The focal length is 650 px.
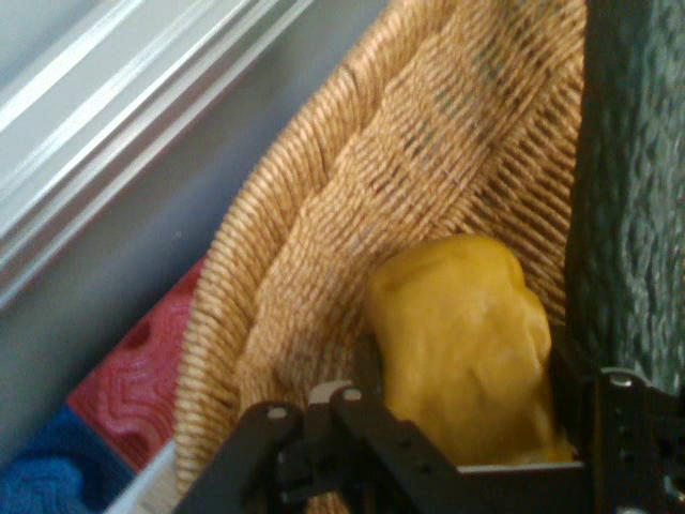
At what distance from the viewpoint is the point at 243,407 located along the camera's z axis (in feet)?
0.64

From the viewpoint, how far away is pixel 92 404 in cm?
48.3

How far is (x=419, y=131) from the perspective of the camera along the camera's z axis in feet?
0.79

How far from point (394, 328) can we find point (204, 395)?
0.06 metres

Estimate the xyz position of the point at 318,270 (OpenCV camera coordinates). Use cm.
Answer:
(-0.9, 0.5, 22.5)

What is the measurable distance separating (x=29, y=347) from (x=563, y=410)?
0.40 metres

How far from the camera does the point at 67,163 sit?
1.149ft

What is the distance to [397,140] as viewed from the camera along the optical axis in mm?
234

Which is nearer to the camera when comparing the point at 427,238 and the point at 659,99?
the point at 659,99

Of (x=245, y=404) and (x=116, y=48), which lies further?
(x=116, y=48)

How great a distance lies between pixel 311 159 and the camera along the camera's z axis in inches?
7.88

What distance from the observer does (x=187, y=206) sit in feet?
1.68

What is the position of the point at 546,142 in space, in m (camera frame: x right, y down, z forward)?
(0.079, -0.044, 0.254)

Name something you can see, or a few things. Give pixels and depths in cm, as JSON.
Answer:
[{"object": "yellow fruit", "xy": [466, 344], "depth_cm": 18.9}]

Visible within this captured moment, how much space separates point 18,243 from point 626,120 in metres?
0.30

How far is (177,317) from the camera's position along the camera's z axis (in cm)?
48.8

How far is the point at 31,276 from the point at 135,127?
106mm
